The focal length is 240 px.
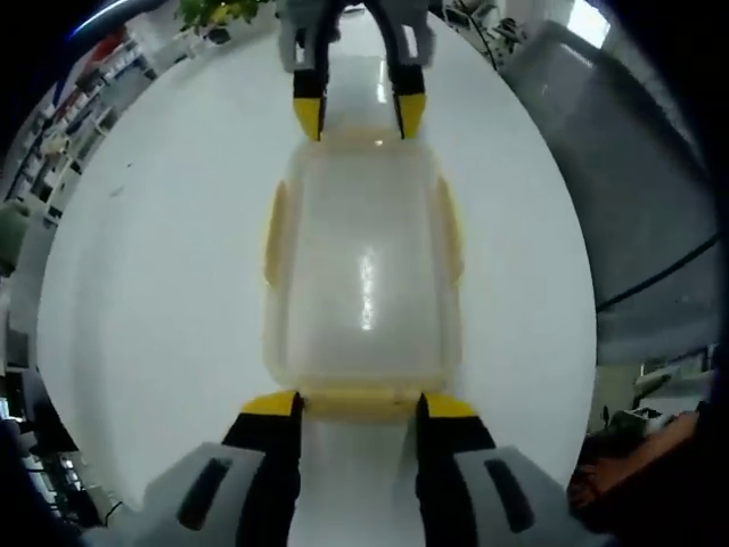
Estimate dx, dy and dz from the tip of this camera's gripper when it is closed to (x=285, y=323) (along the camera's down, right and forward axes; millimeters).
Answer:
(-26, -43, 15)

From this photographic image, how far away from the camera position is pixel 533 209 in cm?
15.2

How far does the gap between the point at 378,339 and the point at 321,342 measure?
33 mm

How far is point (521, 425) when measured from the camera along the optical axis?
0.366 ft

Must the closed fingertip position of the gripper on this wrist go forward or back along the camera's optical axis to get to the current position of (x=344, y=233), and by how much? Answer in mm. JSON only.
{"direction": "forward", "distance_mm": 28}

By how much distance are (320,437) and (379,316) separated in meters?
0.082

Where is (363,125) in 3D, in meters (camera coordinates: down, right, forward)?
(-0.139, 0.003, 0.181)

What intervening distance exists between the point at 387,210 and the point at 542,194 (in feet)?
0.478

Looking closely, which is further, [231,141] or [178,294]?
[231,141]

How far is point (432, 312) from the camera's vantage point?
136 mm

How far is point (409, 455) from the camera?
11.4cm

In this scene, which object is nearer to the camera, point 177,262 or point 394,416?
point 394,416

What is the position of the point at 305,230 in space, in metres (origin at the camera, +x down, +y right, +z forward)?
(-0.035, -0.036, 0.155)

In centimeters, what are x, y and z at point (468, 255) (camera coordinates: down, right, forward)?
(-1.7, 7.0, 14.4)

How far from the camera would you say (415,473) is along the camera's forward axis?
110mm

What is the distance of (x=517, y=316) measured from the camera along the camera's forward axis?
0.132m

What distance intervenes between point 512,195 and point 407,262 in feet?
0.361

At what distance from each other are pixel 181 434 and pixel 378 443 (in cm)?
15.2

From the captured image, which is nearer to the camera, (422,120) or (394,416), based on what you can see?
(394,416)

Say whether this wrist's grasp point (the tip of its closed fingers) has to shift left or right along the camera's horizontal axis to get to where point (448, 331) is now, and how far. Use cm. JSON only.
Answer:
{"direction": "right", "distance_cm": 5.4}

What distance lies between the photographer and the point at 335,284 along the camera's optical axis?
0.144 m

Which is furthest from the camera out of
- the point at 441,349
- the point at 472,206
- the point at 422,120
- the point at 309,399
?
the point at 422,120

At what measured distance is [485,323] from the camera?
0.434ft

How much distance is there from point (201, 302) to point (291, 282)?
0.074 metres

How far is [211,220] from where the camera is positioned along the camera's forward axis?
0.540 ft

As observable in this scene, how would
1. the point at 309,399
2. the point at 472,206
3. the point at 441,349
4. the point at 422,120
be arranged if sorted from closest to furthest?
the point at 309,399, the point at 441,349, the point at 472,206, the point at 422,120

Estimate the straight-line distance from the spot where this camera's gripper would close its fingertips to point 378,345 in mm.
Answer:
21
